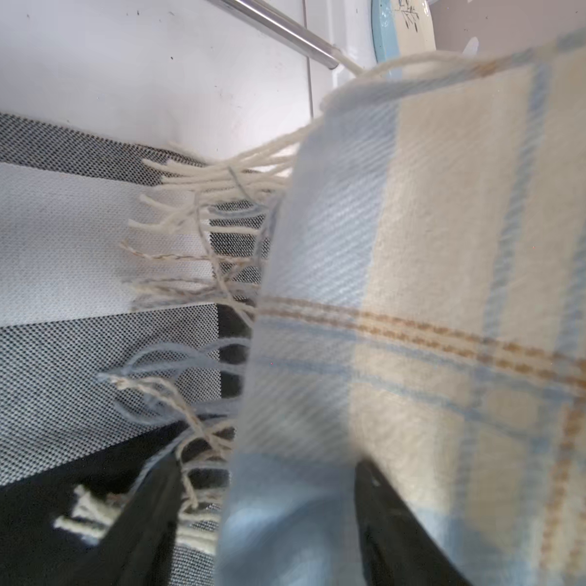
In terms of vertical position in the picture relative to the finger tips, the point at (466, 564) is further down.
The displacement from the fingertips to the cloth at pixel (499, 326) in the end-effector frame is 2.3 in right, 1.6 in up and 0.4 in forward.
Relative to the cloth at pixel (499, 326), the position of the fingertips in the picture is lower.
